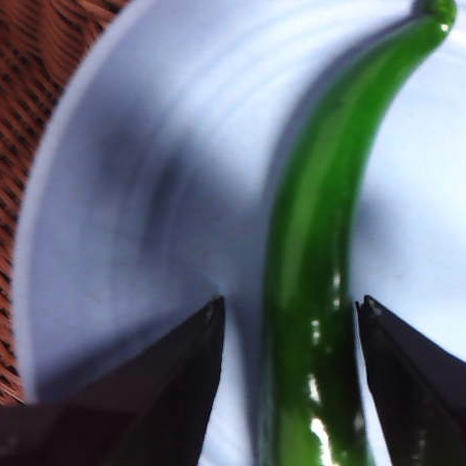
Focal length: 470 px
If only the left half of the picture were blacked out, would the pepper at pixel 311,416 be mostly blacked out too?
no
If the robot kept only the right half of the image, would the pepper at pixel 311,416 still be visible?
yes
